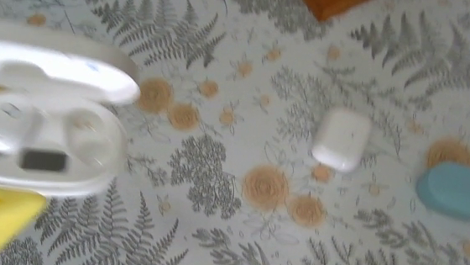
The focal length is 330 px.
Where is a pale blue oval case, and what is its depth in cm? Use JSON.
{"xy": [452, 188], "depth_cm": 26.8}
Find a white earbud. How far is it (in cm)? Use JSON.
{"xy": [8, 125], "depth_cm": 11.3}
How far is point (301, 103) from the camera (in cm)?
32.6
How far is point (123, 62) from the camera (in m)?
0.114
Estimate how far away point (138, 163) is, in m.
0.312
